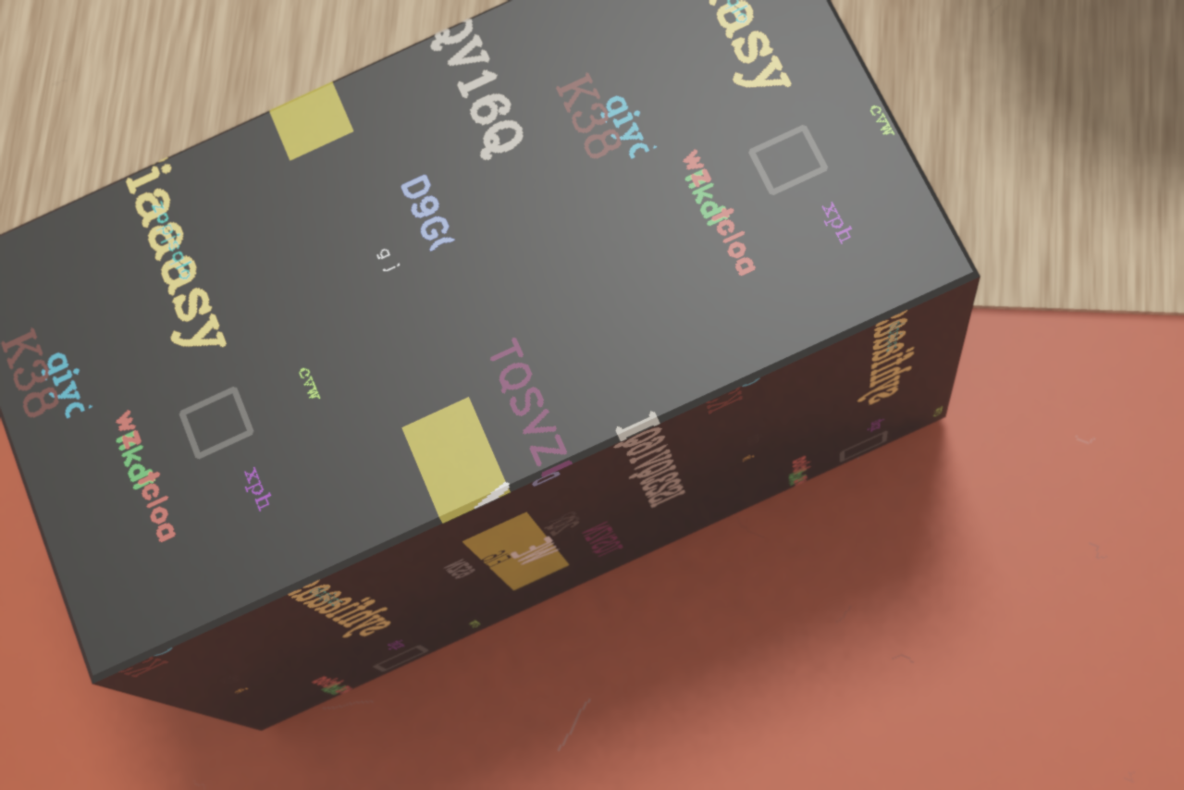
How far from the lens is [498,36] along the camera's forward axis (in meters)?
0.253

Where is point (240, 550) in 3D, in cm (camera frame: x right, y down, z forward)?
(-4.7, 2.1, 23.7)

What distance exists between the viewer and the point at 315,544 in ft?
0.775

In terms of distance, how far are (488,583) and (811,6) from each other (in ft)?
0.327

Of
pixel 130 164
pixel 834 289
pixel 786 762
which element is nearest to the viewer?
pixel 834 289

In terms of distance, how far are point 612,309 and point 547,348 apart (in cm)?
1.0

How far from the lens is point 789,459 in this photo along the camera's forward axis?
28.6cm

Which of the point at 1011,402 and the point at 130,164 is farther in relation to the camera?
the point at 130,164

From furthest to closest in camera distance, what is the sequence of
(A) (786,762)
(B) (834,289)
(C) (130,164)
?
(C) (130,164)
(A) (786,762)
(B) (834,289)

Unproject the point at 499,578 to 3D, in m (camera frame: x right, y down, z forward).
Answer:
(-0.014, 0.029, 0.277)

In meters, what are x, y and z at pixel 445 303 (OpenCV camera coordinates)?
(-0.020, -0.012, 0.243)

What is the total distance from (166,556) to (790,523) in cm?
11.4

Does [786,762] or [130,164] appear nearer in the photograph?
[786,762]

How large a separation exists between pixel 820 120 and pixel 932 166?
81 mm

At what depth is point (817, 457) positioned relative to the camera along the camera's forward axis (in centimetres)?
29.3

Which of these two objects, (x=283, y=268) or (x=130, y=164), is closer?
(x=283, y=268)

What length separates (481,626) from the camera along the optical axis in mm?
304

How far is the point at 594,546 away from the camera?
0.932 ft

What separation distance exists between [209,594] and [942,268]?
10.6 cm

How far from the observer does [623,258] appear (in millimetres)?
241

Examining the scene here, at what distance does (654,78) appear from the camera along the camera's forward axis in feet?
0.813

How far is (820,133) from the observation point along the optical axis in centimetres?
24.3
